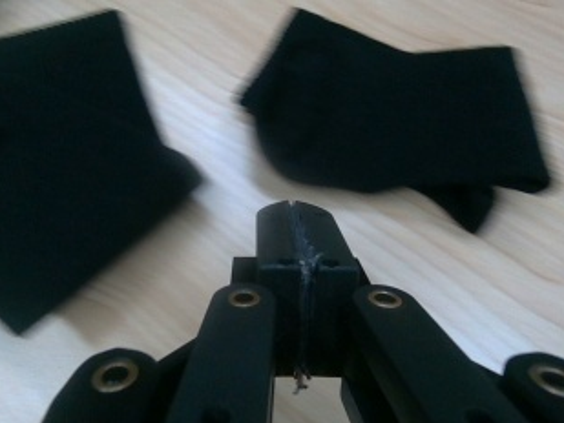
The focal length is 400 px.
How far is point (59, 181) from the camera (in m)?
0.161
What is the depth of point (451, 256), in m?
0.160
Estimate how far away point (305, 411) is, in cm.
13.3
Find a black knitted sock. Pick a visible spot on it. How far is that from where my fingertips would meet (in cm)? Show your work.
Where the fingertips would meet: at (282, 241), depth: about 11.2 cm
Black knitted sock: at (378, 117), depth: about 18.1 cm
Forward = object depth - fingertip depth = 18.1 - 11.2 = 6.9 cm
Right of the fingertips: about 5.0 cm
Down from the fingertips: about -5.3 cm
Total distance = sqrt(forward^2 + right^2 + down^2) = sqrt(6.9^2 + 5.0^2 + (-5.3)^2) = 10.0 cm
